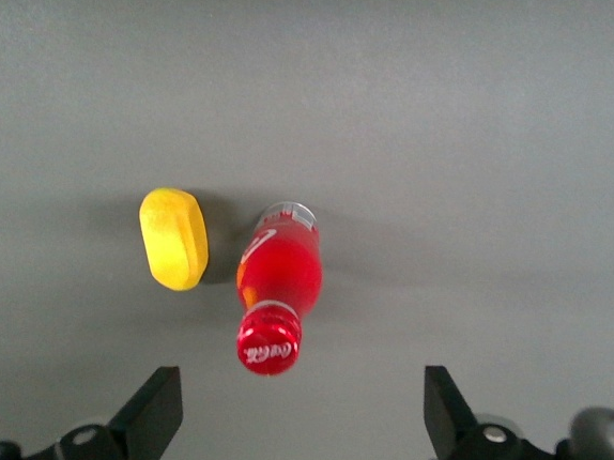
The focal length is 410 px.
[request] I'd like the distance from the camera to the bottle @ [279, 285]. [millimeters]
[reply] 205 mm
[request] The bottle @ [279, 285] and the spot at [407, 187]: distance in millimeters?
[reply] 177 mm
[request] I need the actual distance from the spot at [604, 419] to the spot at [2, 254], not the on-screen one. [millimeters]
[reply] 529 mm
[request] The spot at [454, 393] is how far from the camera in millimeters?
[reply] 113 mm
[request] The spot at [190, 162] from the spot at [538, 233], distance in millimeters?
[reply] 302 mm
